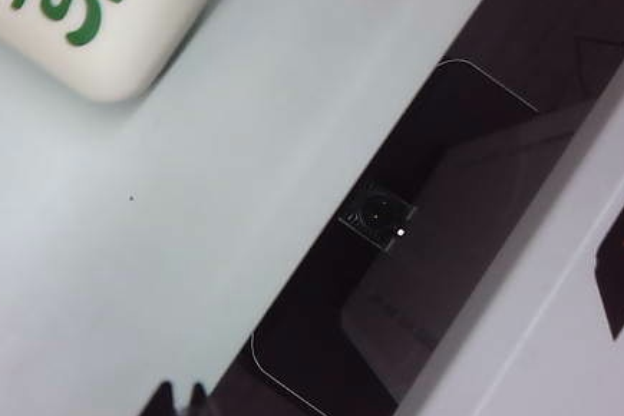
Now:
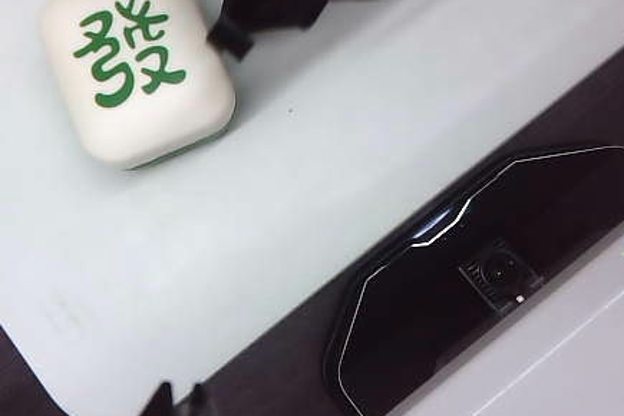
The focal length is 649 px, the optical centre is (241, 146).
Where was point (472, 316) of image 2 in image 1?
[365, 261]
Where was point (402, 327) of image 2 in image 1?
[303, 292]
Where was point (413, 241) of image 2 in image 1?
hidden
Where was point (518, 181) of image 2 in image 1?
hidden
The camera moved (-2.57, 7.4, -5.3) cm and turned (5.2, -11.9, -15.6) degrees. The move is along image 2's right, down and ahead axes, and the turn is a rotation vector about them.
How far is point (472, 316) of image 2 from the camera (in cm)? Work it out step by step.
Same point in image 1: (365, 261)
Lens distortion: small
Without the rotation = (365, 261) rotated by (-5.2, 11.9, 15.6) degrees = (468, 382)
Parallax in y = 382 − 316 = 66 px
Pixels from centre = 382 − 146 = 236 px
Depth = (focal length × move down − pixels from centre × move ahead) ÷ parallax = (649 × 7.4 − 236 × (-5.3)) ÷ 66 = (4802.6 − (-1250.8)) ÷ 66 = 6053.4 ÷ 66 = 91.7 cm
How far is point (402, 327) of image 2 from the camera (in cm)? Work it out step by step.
Same point in image 1: (303, 292)
Lens distortion: small
Without the rotation = (303, 292) rotated by (-5.2, 11.9, 15.6) degrees = (392, 393)
Parallax in y = 393 − 327 = 66 px
Pixels from centre = 393 − 146 = 247 px
Depth = (focal length × move down − pixels from centre × move ahead) ÷ parallax = (649 × 7.4 − 247 × (-5.3)) ÷ 66 = (4802.6 − (-1309.1)) ÷ 66 = 6111.7 ÷ 66 = 92.6 cm
